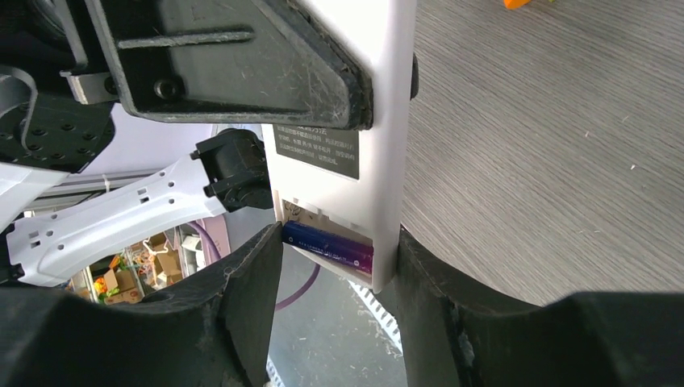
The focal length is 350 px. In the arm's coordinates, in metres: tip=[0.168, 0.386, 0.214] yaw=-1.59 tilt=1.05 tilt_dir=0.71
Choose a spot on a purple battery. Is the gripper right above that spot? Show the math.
Purple battery: at (350, 253)
Spot straight below the gripper: (528, 187)
Gap right in the picture ≈ 0.029 m, ignoring height (the point only appears left of the landing spot because of the viewpoint)
Gap up in the picture ≈ 0.004 m
Picture right, in the arm's axes = (cos(yaw), sin(yaw)) = (cos(-1.59), sin(-1.59)) = (-0.019, -1.000)
Picture up, in the arm's axes = (-sin(yaw), cos(yaw)) = (1.000, -0.019)
Move = gap right × picture right + gap up × picture up = 0.029 × (-0.019, -1.000) + 0.004 × (1.000, -0.019) = (0.003, -0.029) m
New position = tip + move = (0.168, 0.386) + (0.003, -0.029) = (0.171, 0.357) m
Length of the move = √(0.003² + (-0.029)²) = 0.029 m
Lined up (within 0.02 m)? 0.029 ≥ 0.02, so no
